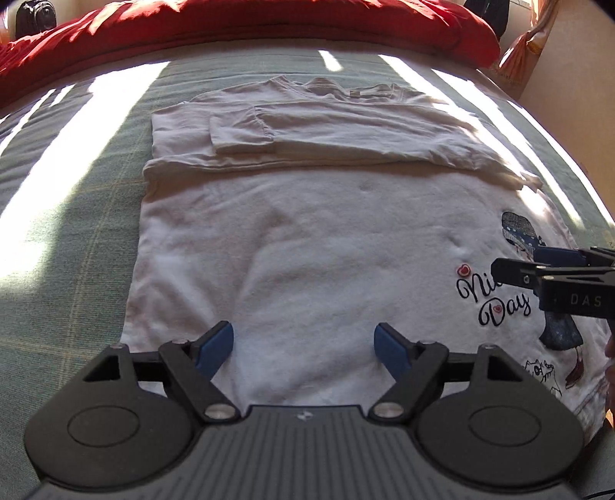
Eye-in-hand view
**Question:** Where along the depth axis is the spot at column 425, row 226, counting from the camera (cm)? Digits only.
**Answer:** 21.5

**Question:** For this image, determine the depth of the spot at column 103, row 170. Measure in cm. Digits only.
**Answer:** 22.2

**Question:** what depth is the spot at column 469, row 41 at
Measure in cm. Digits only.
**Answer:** 57.6

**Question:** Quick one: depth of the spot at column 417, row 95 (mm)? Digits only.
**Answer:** 375

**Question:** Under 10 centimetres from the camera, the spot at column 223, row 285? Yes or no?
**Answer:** No.

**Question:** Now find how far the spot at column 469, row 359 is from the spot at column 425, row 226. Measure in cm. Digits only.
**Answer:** 15.0

